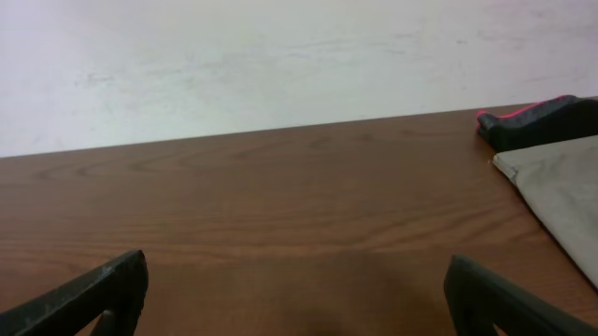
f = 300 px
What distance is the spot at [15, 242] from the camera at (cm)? approximately 41.1 centimetres
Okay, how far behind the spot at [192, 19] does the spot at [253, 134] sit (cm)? approximately 10.9 centimetres
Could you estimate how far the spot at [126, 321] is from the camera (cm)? approximately 8.5 centimetres
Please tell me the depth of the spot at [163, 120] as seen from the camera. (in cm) approximately 60.3 centimetres
